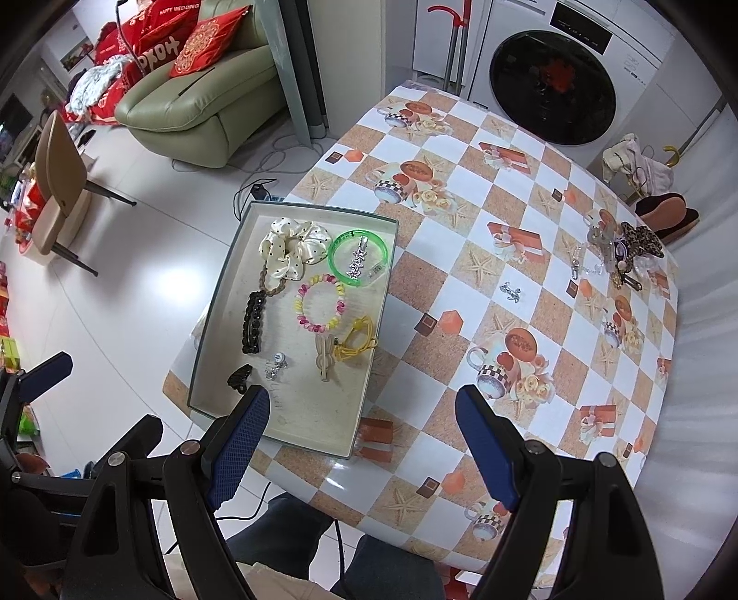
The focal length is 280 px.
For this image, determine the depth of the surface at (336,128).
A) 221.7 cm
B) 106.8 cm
B) 106.8 cm
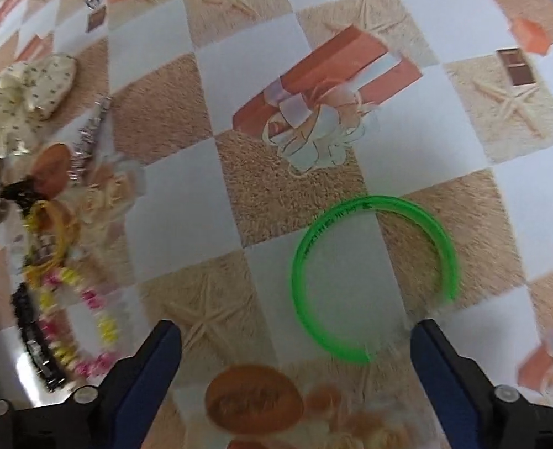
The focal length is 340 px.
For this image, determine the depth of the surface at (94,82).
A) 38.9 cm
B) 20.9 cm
B) 20.9 cm
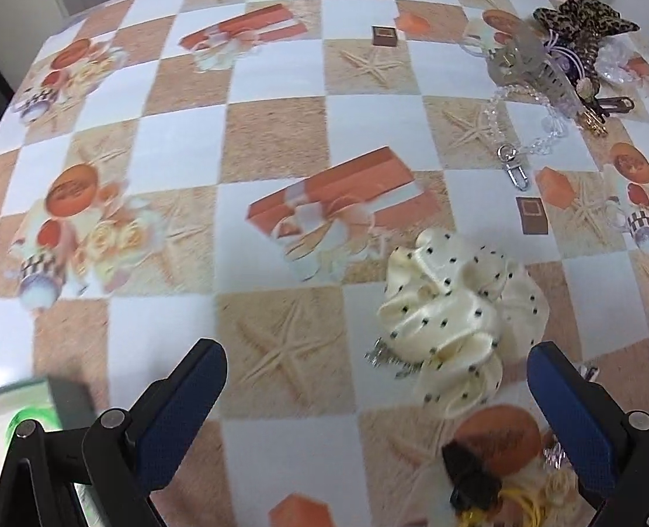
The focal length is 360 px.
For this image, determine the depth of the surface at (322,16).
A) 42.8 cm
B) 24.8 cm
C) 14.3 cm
B) 24.8 cm
